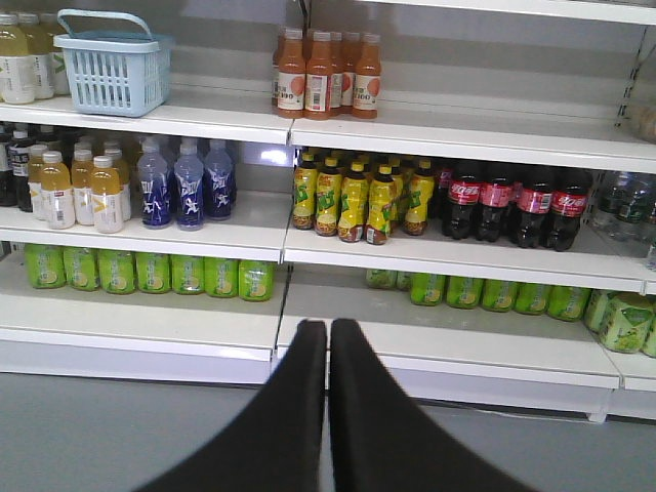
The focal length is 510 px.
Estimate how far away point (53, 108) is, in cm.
113.3
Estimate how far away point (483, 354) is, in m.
1.34
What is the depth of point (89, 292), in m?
1.47
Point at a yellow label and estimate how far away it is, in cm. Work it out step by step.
Location: (422, 185)
Edge pixels: (415, 223), (423, 176)
Span in the image = sqrt((423 - 415)**2 + (223 - 176)**2) = 48 px
Physical span ~ 12.9 cm
Depth = focal length * physical span / span in the image = 510 * 12.9 / 48 = 137.1 cm
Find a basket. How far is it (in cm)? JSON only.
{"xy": [117, 71], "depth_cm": 106.1}
